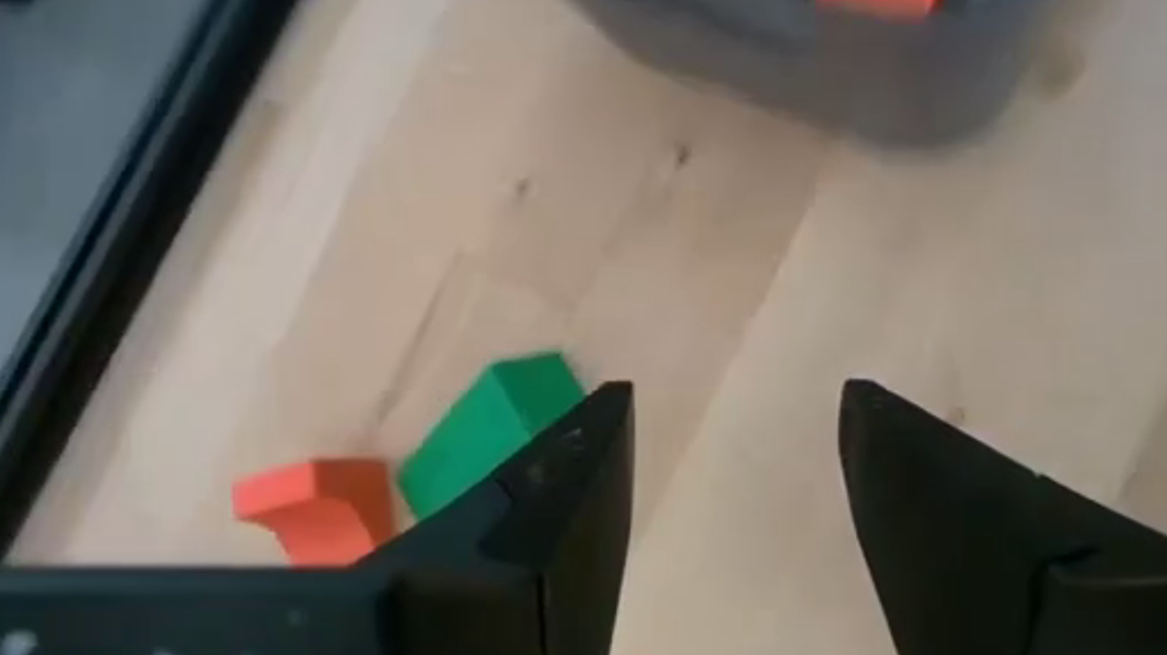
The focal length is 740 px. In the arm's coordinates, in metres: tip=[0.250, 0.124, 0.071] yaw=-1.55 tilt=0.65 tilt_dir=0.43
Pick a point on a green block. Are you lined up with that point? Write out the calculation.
Green block: pixel (487, 427)
Where the gripper would land, going straight down: (805, 446)
Gap right in the picture ≈ -0.077 m
Gap up in the picture ≈ 0.006 m
Picture right, in the arm's axes = (cos(yaw), sin(yaw)) = (cos(-1.55), sin(-1.55)) = (0.021, -1.000)
Picture up, in the arm's axes = (-sin(yaw), cos(yaw)) = (1.000, 0.021)
Move = gap right × picture right + gap up × picture up = -0.077 × (0.021, -1.000) + 0.006 × (1.000, 0.021) = (0.004, 0.077) m
Goal = tip + move = (0.250, 0.124) + (0.004, 0.077) = (0.254, 0.201) m
Length of the move = √(0.004² + 0.077²) = 0.077 m
Lined up (within 0.02 m)? 0.077 ≥ 0.02, so no
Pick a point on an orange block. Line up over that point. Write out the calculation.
Orange block: pixel (314, 500)
Where the gripper would land, going straight down: (805, 446)
Gap right in the picture ≈ -0.123 m
Gap up in the picture ≈ -0.012 m
Picture right, in the arm's axes = (cos(yaw), sin(yaw)) = (cos(-1.55), sin(-1.55)) = (0.021, -1.000)
Picture up, in the arm's axes = (-sin(yaw), cos(yaw)) = (1.000, 0.021)
Move = gap right × picture right + gap up × picture up = -0.123 × (0.021, -1.000) + (-0.012) × (1.000, 0.021) = (-0.015, 0.123) m
Goal = tip + move = (0.250, 0.124) + (-0.015, 0.123) = (0.235, 0.247) m
Length of the move = √((-0.015)² + 0.123²) = 0.124 m
Lined up before moving (within 0.02 m)? 0.124 ≥ 0.02, so no
